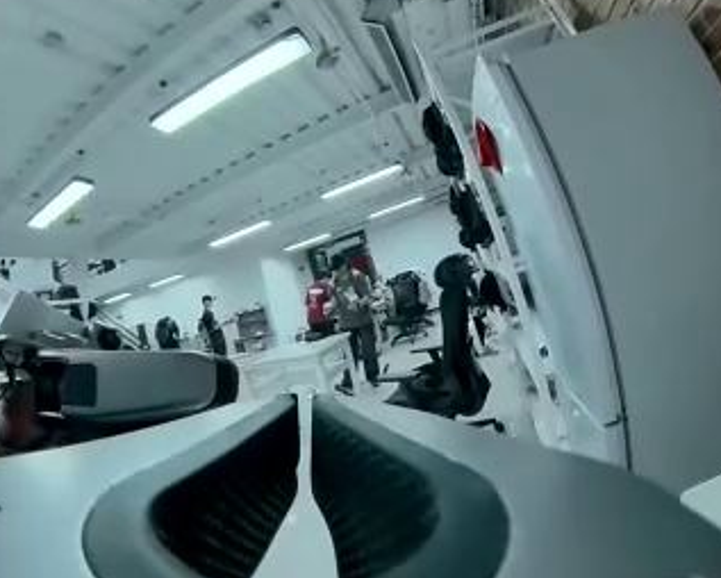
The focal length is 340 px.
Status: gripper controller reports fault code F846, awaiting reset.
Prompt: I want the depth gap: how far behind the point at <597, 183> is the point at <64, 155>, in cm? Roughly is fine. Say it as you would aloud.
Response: One hundred forty-two centimetres.

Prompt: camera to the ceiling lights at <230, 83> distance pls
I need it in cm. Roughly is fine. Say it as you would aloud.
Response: One hundred eighty-four centimetres.

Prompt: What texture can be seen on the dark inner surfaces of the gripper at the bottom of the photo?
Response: Rows of small ridges or bumps

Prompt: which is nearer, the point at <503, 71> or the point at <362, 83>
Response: The point at <503, 71>.

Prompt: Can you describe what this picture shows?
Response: A tilted wide-angle view from a gripper shows a bright indoor workspace with people standing in the background, office chairs and a large grey panel-like object on the right.

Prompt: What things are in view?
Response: Gripper fingers, ceiling lights, several people, black office chairs, a white table and a large grey object on the right.

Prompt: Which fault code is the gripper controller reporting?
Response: F846

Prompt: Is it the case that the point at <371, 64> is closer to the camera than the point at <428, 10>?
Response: No.

